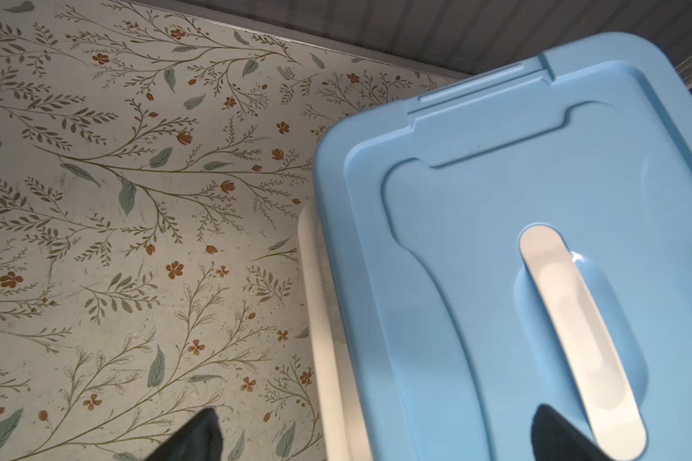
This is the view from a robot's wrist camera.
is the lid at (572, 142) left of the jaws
no
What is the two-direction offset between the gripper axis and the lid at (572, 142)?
right 4.8 in, then up 2.1 in
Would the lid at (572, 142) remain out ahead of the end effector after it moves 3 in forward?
yes
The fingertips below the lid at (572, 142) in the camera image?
yes
